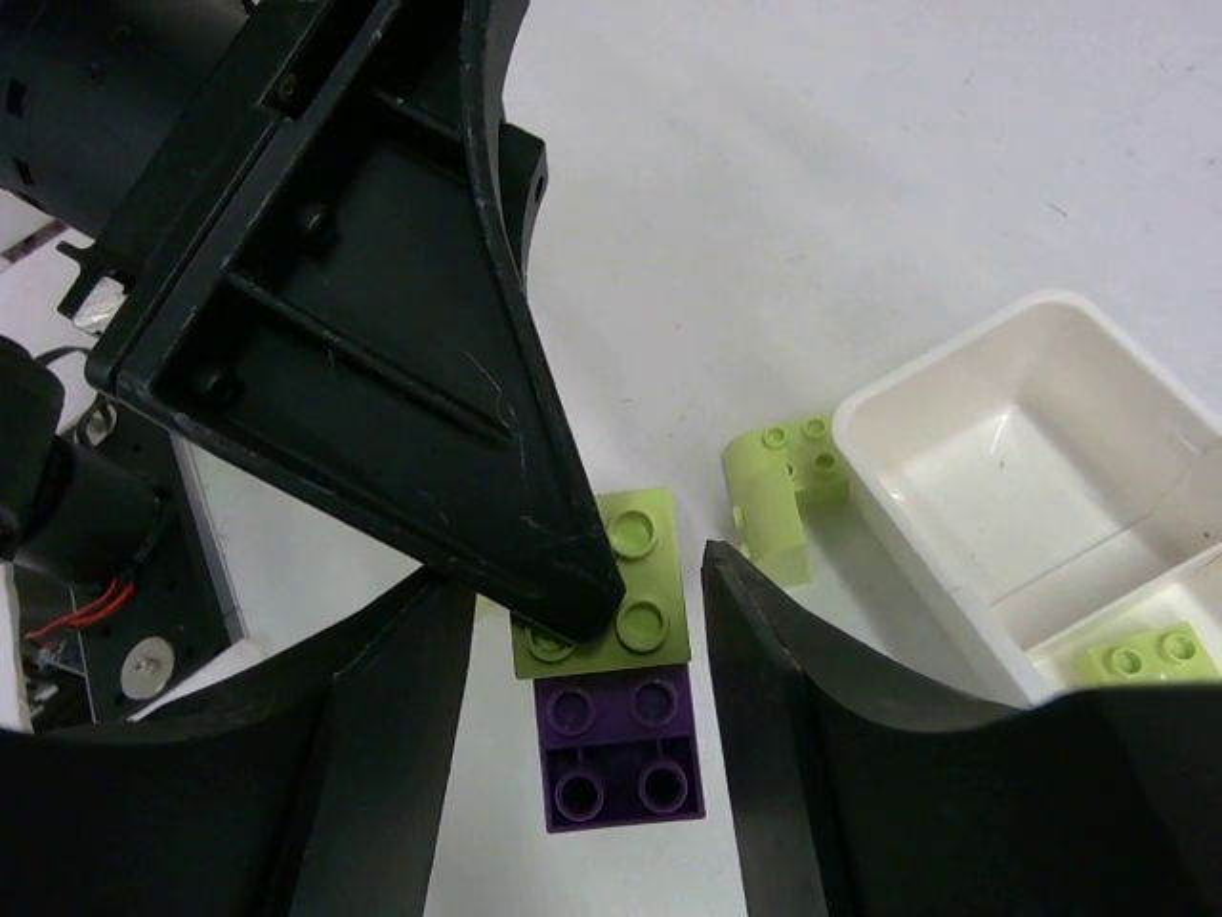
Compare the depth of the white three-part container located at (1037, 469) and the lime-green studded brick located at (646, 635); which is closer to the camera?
the lime-green studded brick
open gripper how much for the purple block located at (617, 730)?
0.028 metres
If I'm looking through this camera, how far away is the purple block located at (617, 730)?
0.134 metres
